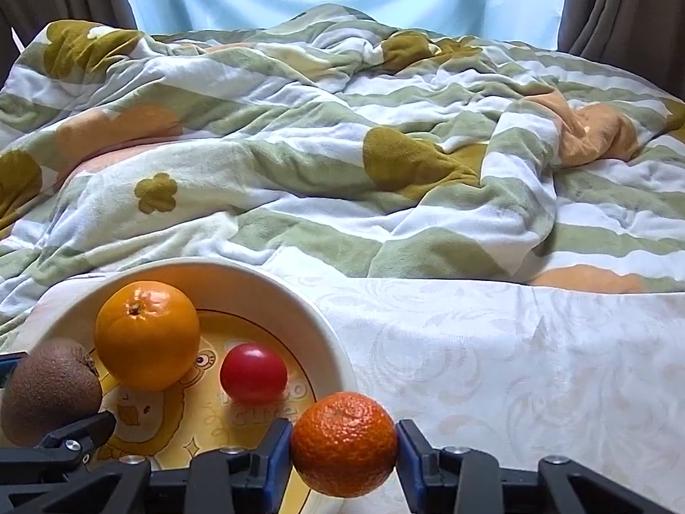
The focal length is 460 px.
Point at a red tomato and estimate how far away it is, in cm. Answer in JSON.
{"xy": [254, 372], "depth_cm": 21.0}
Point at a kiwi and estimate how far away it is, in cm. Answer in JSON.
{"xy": [53, 388], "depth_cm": 18.4}
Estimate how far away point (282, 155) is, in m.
0.603
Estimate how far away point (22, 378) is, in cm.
18.1
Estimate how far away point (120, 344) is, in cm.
20.3
